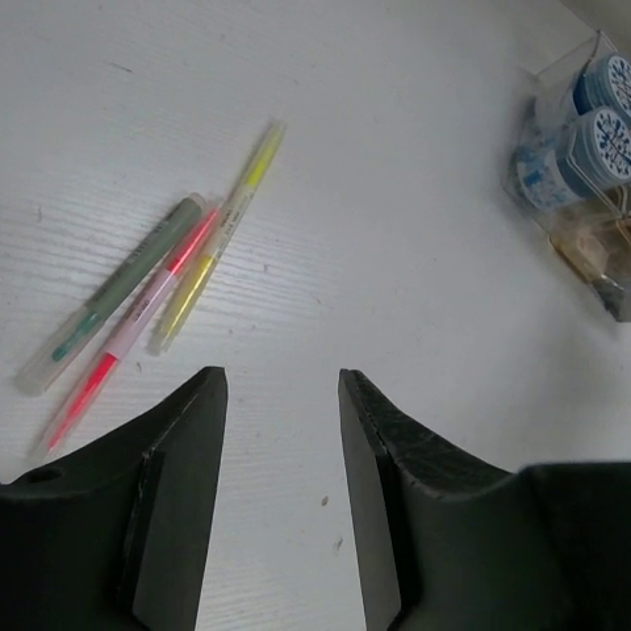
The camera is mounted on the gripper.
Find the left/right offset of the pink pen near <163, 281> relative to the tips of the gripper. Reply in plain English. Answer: In the left-right direction, the pink pen near <163, 281> is displaced from the claw by 61 mm left.
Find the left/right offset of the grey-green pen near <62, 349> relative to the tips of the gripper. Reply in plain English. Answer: In the left-right direction, the grey-green pen near <62, 349> is displaced from the claw by 97 mm left.
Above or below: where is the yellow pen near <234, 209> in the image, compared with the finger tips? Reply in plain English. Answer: In the image, the yellow pen near <234, 209> is above the finger tips.
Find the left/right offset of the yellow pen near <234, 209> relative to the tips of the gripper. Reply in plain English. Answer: In the left-right direction, the yellow pen near <234, 209> is displaced from the claw by 30 mm left.
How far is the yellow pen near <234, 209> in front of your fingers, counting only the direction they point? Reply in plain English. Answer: For the fingertips to be even with the yellow pen near <234, 209>, the arm must advance 143 mm.
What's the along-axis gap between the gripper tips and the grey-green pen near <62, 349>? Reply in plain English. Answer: Looking down the gripper's axis, the fingertips are behind the grey-green pen near <62, 349> by 49 mm.
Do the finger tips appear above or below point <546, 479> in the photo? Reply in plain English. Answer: The finger tips appear above point <546, 479> in the photo.
